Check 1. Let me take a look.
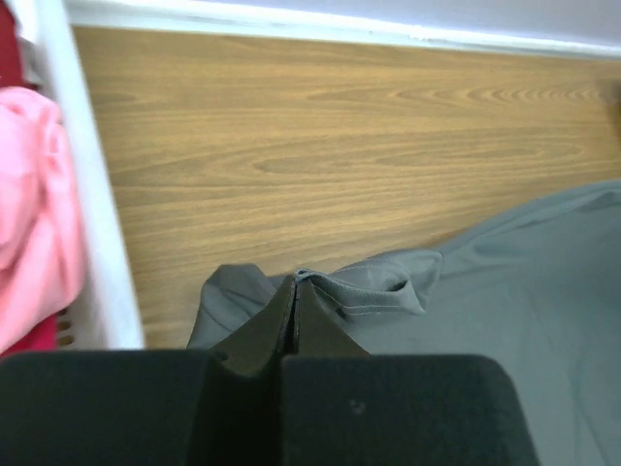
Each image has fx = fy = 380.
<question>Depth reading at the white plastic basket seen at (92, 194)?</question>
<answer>0.172 metres</answer>
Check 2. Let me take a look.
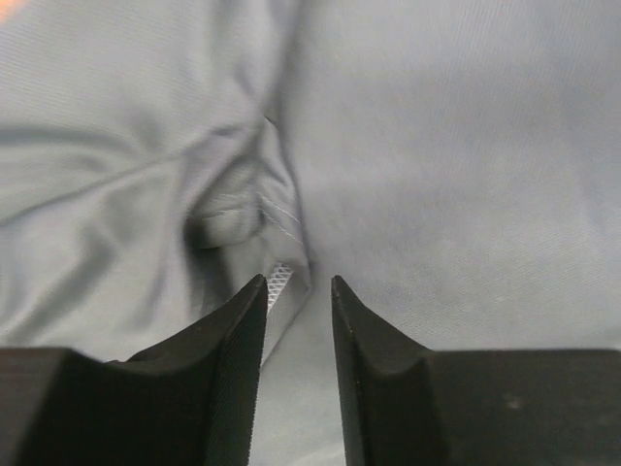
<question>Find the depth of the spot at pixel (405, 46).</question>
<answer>0.141 metres</answer>
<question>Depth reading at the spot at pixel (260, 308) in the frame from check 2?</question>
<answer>0.132 metres</answer>
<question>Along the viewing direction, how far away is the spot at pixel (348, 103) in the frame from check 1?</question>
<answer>0.367 metres</answer>
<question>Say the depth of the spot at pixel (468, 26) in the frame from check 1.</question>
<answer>0.453 metres</answer>
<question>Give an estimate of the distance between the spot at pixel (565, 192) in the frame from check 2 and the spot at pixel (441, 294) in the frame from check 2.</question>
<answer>0.065 metres</answer>
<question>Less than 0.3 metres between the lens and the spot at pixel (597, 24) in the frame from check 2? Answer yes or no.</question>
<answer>yes</answer>
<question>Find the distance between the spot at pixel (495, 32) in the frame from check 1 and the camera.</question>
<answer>0.468 metres</answer>
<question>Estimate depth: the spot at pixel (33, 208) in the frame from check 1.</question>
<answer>0.165 metres</answer>
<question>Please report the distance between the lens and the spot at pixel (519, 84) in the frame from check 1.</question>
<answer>0.450 metres</answer>
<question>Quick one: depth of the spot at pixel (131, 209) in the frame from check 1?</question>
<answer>0.277 metres</answer>
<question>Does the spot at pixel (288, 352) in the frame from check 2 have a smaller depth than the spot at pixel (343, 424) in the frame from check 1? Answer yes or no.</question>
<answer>no</answer>
